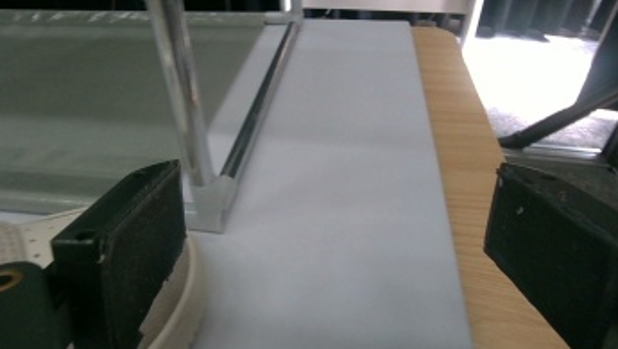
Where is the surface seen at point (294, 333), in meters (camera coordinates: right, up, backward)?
(-0.005, -0.054, -0.134)

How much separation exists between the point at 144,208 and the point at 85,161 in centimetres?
16.0

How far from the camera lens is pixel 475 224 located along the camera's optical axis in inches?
7.24

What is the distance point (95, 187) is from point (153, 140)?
1.73 inches

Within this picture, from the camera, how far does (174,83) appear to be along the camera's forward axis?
129 mm

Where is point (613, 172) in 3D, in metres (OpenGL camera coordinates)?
(0.794, 0.005, -1.035)

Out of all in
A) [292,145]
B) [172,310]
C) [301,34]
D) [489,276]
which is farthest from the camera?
[301,34]

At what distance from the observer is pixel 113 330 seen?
6.4 cm

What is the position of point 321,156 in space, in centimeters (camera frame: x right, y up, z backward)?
(0.7, 1.0, -21.1)

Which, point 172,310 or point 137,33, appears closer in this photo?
point 172,310

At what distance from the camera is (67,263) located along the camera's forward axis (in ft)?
0.198

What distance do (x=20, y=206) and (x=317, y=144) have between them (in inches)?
5.92

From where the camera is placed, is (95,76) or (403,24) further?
(403,24)

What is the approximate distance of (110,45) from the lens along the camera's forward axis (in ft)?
1.100

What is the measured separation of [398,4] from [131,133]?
139.3 centimetres

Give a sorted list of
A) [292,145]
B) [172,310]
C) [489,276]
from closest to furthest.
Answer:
1. [172,310]
2. [489,276]
3. [292,145]

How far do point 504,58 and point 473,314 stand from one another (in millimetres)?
1659

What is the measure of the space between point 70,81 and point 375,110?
224mm

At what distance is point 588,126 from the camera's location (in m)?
1.182

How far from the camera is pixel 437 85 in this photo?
29.7 cm

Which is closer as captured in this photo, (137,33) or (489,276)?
(489,276)

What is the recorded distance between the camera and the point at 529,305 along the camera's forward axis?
0.148 metres

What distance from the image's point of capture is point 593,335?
0.069 meters
